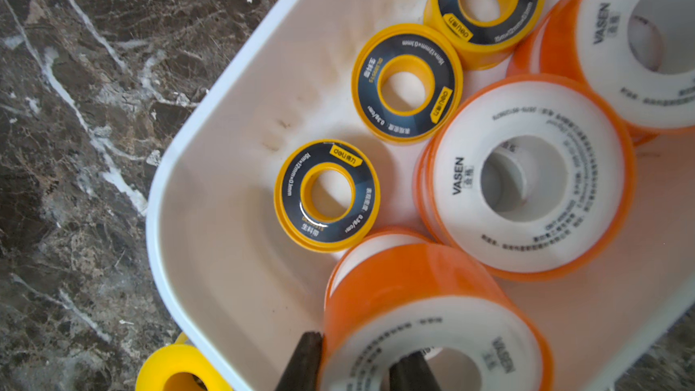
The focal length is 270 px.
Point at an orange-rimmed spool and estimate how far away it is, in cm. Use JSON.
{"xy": [418, 298], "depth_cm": 7.1}
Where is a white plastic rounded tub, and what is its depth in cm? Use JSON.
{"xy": [241, 285], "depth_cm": 12.9}
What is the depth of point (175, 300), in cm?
10.1
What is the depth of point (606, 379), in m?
0.088
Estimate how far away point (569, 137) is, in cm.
10.0
